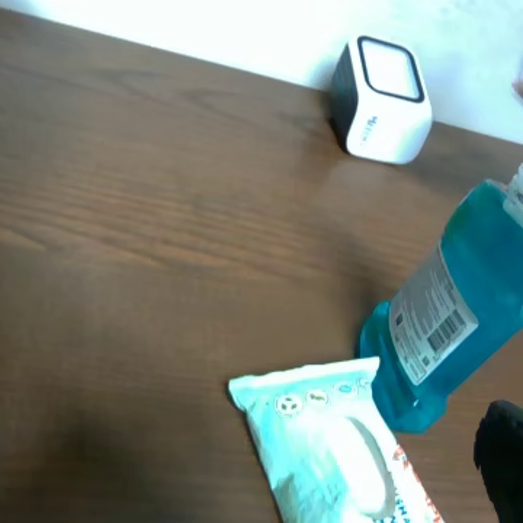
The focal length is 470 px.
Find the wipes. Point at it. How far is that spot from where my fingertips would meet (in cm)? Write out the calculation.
Where the fingertips would meet: at (243, 429), depth: about 9.5 cm
Wipes: at (339, 451), depth: about 21.3 cm
Forward = object depth - fingertip depth = 21.3 - 9.5 = 11.8 cm
Right of the fingertips: about 4.2 cm
Down from the fingertips: about 5.1 cm
Total distance = sqrt(forward^2 + right^2 + down^2) = sqrt(11.8^2 + 4.2^2 + 5.1^2) = 13.5 cm
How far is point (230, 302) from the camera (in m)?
0.301
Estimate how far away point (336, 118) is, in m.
0.517
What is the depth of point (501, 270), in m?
0.208
